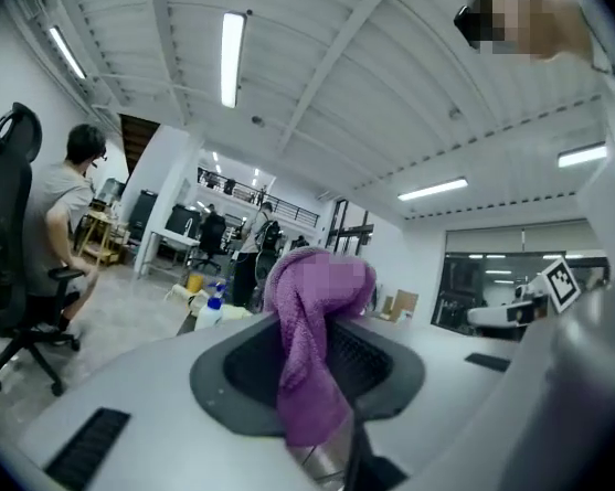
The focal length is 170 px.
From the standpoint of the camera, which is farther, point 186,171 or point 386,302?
point 386,302

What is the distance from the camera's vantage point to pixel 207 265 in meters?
2.98

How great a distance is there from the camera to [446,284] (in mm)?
3173

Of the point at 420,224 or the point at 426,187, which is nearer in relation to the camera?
the point at 426,187

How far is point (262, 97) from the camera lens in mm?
1655

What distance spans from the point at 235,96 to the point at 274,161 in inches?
58.55

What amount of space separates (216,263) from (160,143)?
257.2 centimetres

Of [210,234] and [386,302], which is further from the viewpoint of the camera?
[386,302]

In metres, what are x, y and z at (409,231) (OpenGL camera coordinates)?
(2.740, 0.347, -4.115)

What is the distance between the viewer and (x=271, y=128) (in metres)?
2.24

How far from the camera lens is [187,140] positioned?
7.058 feet

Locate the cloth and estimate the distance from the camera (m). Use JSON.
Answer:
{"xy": [313, 348], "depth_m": 0.090}

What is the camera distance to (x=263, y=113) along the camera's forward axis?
1.94 metres

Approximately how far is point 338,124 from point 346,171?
115.2 centimetres

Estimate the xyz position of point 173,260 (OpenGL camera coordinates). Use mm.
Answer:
(-2099, -286, -2193)

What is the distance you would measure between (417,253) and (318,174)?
3080mm

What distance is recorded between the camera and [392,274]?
425.5 centimetres

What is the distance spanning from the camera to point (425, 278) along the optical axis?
136.52 inches
